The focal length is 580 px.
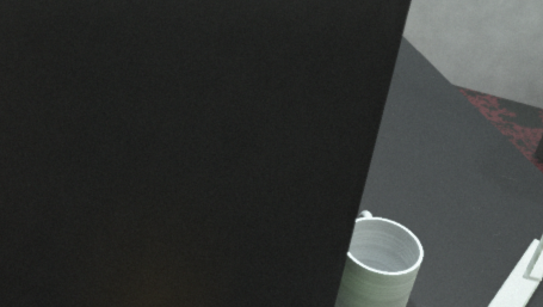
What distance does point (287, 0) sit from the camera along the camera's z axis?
311mm

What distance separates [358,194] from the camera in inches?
15.99

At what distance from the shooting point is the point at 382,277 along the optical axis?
0.563 meters

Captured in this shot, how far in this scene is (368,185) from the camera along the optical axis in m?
0.810

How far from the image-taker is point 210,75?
327mm

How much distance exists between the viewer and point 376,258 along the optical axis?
65.8cm

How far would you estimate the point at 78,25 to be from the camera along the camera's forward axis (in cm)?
29.6

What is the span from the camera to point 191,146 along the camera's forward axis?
35.2 cm
